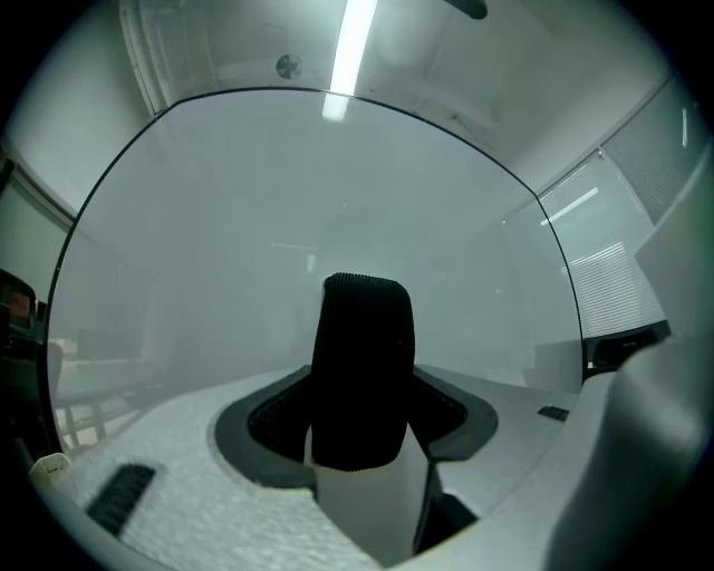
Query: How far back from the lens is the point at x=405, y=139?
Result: 21 centimeters.
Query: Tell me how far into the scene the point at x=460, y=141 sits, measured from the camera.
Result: 30 centimeters.
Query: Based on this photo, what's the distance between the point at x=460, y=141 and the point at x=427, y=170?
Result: 27 centimeters.
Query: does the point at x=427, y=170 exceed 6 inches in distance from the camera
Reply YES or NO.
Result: YES.
